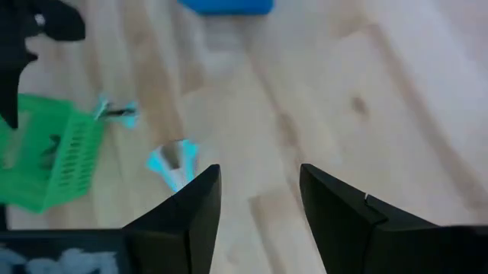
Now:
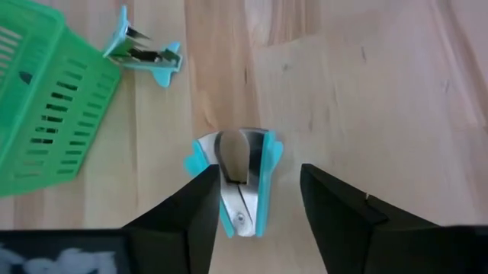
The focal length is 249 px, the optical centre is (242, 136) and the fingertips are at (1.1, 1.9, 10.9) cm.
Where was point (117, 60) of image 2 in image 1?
[102, 118]
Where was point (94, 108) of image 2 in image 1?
[93, 147]
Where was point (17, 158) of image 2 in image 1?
[57, 182]
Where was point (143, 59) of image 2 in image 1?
[116, 115]
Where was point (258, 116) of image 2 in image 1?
[182, 133]
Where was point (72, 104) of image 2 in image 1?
[81, 147]
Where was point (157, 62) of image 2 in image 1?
[124, 115]
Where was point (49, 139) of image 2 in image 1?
[71, 169]
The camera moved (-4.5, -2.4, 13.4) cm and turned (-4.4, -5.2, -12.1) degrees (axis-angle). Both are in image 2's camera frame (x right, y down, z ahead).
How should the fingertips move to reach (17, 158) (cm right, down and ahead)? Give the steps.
Match in image 1: (57, 182)
Lens distortion: small
With the camera's turn undone = (57, 182) rotated by (4.4, 5.2, 12.1) degrees = (88, 126)
Shift in x = 88 − 17 = 71 px
Pixels from centre = 88 − 242 = -154 px
Depth = (focal length × move right − pixels from centre × move ahead) / shift = (249 × (-4.5) − (-154) × 13.4) / 71 = (-1120.5 − (-2063.6)) / 71 = 943.1 / 71 = 13.3 cm
Right of the camera ≈ -12.2 cm
Down from the camera ≈ 1.2 cm
Offset = (right, down, depth) − fingertips = (-12.2, 1.2, 13.3) − (1.1, 1.9, 10.9) = (-13.3, -0.7, 2.4) cm
Between the fingers? no
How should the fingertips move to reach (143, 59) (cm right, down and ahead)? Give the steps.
Match in image 1: (116, 115)
Lens distortion: small
With the camera's turn undone = (116, 115) rotated by (4.4, 5.2, 12.1) degrees = (151, 74)
Shift in y = 74 − 59 = 15 px
Pixels from centre = 74 − 136 = -62 px
Depth = (focal length × move down − pixels from centre × move ahead) / shift = (249 × (-2.4) − (-62) × 13.4) / 15 = (-597.6 − (-830.8)) / 15 = 233.2 / 15 = 15.5 cm
Right of the camera = (x − centre x) × depth / focal length = (143 − 242) × 15.5 / 249 = -6.2 cm
Down from the camera = (y − centre y) × depth / focal length = (59 − 136) × 15.5 / 249 = -4.8 cm
Offset = (right, down, depth) − fingertips = (-6.2, -4.8, 15.5) − (1.1, 1.9, 10.9) = (-7.3, -6.7, 4.6) cm
Between the fingers? no
